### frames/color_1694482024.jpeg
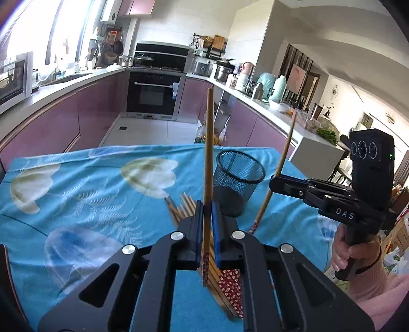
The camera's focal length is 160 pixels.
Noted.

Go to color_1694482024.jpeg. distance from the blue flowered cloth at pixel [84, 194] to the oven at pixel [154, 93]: 215.9 centimeters.
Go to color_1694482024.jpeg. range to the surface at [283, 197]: 35.3 centimeters.
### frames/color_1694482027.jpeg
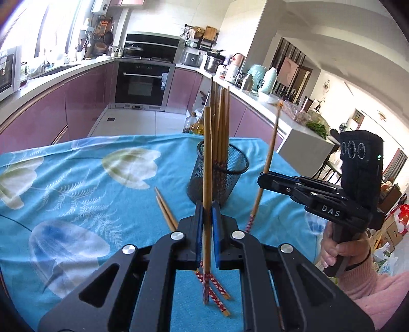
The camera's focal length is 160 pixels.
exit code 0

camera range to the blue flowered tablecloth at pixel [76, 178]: 21.3 centimeters.
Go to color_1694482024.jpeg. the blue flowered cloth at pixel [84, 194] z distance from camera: 21.5 centimeters.
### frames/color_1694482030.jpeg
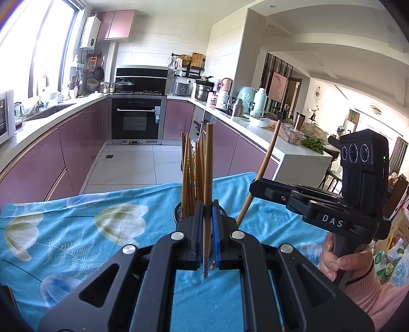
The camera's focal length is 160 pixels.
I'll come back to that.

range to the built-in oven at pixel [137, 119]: 205.0 centimeters.
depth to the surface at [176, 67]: 224.1 centimeters.
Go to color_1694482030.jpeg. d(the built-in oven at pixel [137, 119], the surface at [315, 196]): 231.2 centimeters.
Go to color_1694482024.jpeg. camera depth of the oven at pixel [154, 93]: 201.2 centimeters.
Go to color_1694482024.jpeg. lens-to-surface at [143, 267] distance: 6.4 centimeters.
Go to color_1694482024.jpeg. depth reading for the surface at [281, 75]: 279.7 centimeters.
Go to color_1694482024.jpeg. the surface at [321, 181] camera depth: 17.5 centimeters.
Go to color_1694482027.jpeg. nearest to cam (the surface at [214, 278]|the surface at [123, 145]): The surface at [214, 278].
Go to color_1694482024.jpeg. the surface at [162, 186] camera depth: 29.3 centimeters.
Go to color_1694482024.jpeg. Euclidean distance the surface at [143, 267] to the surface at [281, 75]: 381.6 centimeters.
